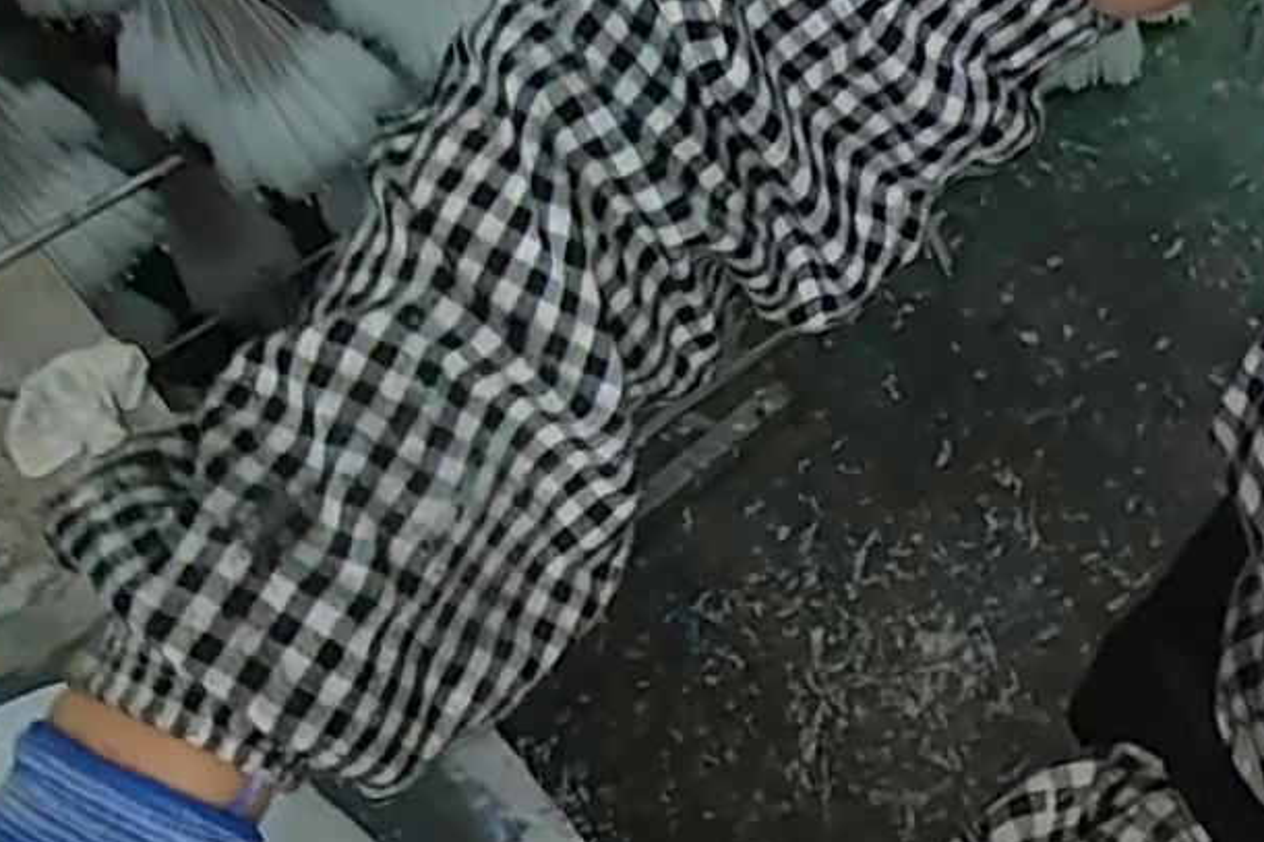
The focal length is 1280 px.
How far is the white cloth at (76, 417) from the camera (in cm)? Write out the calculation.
Endpoints: (3, 441), (149, 368)
Actual size ≈ 6.1 cm
Size in the image = √((149 − 3)² + (441 − 368)²) = 163 px
Distance = focal length × actual size / size in the image = 1280 × 6.1 / 163 = 47.9 cm
